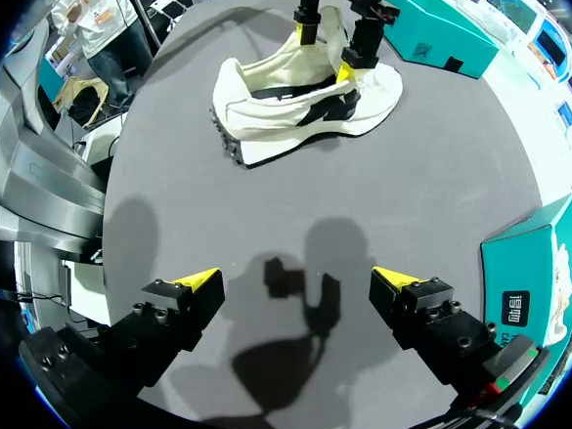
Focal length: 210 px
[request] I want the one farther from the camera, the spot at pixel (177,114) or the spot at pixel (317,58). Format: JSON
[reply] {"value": "spot at pixel (177,114)"}
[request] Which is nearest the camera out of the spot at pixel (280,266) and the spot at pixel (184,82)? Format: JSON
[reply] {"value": "spot at pixel (280,266)"}
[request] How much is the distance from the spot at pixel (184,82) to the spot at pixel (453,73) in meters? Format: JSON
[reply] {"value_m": 0.629}
